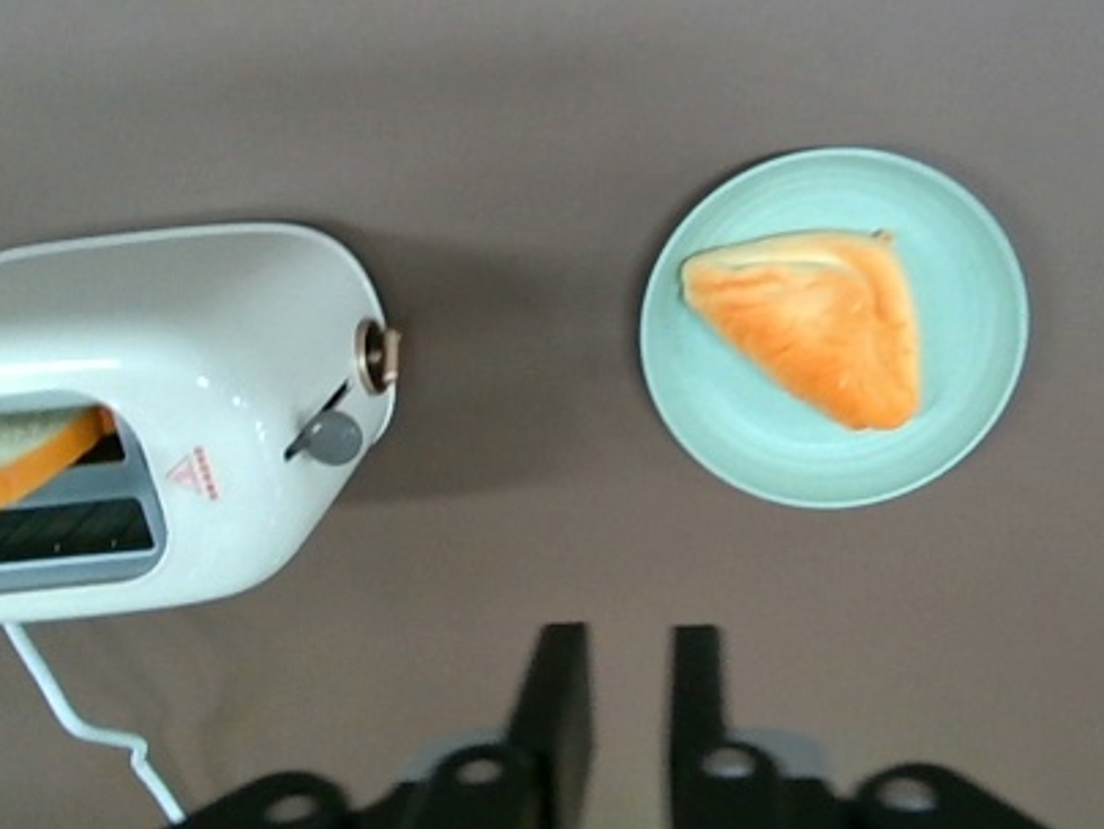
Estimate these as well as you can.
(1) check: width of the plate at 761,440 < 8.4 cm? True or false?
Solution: False.
